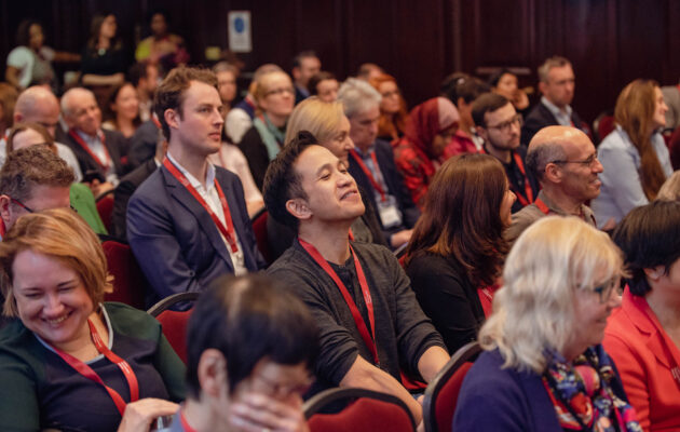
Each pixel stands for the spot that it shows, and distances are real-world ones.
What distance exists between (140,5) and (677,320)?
10.8 metres

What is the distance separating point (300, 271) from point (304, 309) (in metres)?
1.15

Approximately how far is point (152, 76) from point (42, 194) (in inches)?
247

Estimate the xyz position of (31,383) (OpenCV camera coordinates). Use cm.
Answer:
(-77, 42, 207)

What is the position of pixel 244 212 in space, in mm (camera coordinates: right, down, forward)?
(-439, -17, 3820)

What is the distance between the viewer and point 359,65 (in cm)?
934

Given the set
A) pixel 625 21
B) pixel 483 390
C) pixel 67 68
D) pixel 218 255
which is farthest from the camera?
pixel 67 68

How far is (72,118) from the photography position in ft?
19.9

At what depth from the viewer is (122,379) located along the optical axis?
7.22 ft

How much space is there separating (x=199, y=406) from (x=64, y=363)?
0.80m

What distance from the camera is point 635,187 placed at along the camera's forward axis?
4801 mm

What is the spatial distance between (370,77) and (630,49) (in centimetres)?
234

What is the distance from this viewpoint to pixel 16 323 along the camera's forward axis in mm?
2146

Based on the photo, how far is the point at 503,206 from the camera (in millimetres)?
2924

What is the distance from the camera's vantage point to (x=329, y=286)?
2.61 m

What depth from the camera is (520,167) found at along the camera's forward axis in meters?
4.74

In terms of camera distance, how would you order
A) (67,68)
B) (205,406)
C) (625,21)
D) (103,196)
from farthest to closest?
(67,68) → (625,21) → (103,196) → (205,406)

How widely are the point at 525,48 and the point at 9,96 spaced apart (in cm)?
459

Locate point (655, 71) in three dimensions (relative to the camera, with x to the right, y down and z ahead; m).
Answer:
(2.78, -1.27, 7.33)

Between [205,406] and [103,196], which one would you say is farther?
[103,196]

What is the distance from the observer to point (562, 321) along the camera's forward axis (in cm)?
179

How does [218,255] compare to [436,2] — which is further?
[436,2]

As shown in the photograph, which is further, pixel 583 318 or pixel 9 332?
pixel 9 332
